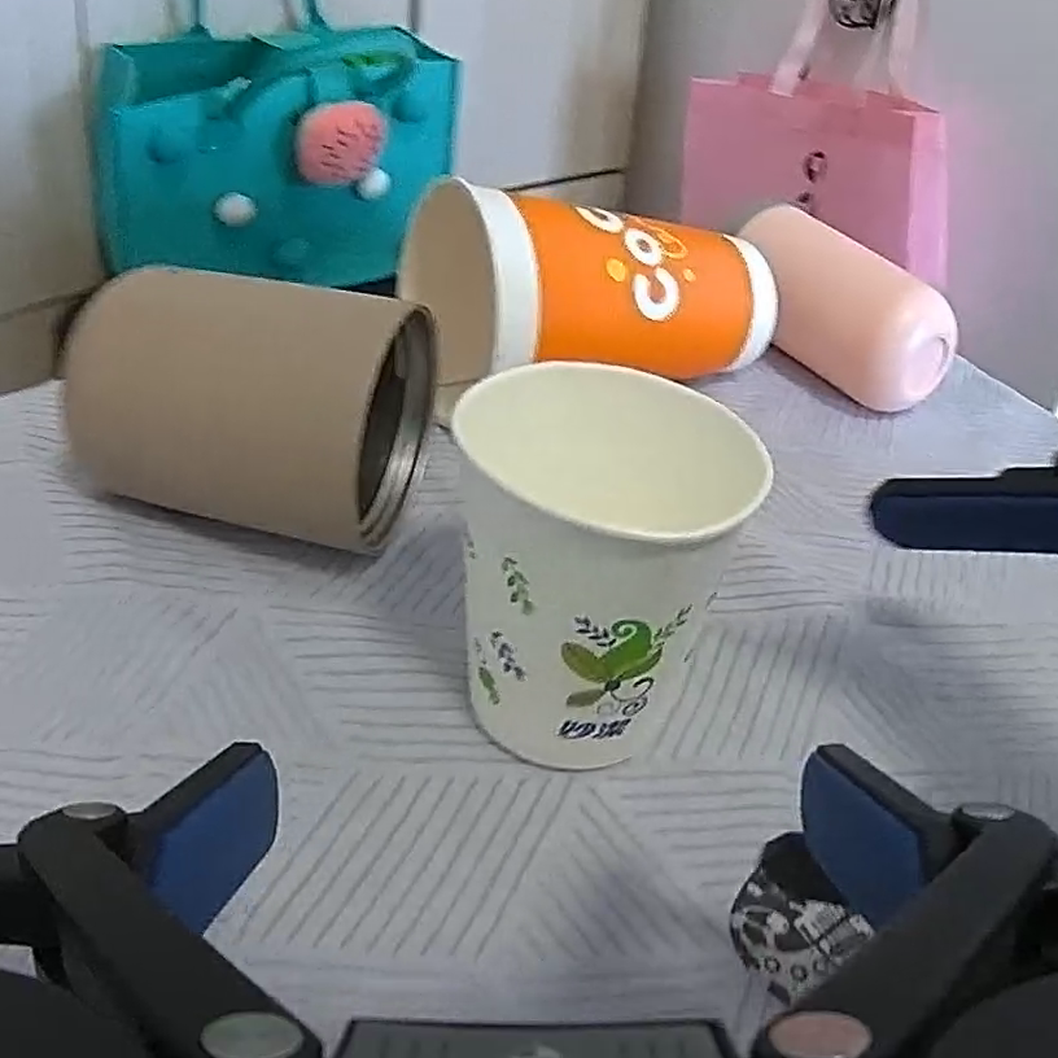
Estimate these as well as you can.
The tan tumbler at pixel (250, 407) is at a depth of 0.250 m.
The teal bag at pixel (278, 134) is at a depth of 0.659 m.
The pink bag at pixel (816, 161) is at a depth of 0.895 m.
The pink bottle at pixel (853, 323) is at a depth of 0.374 m.
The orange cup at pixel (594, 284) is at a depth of 0.325 m.
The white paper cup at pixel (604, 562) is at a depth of 0.185 m.
